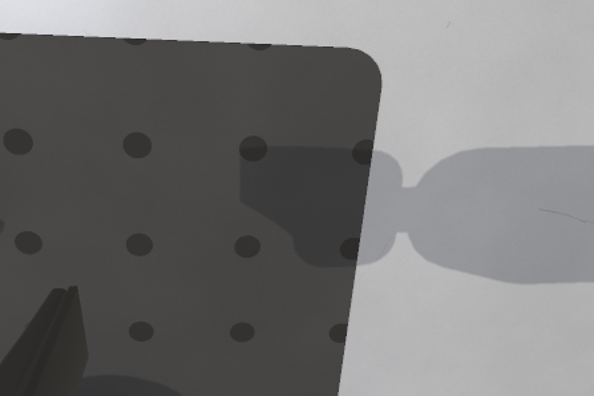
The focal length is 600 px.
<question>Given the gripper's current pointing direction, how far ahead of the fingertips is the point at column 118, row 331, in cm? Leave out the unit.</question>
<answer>7.4</answer>
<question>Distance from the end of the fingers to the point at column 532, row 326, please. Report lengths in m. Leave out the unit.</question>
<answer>0.139</answer>
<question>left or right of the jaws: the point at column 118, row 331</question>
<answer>left</answer>
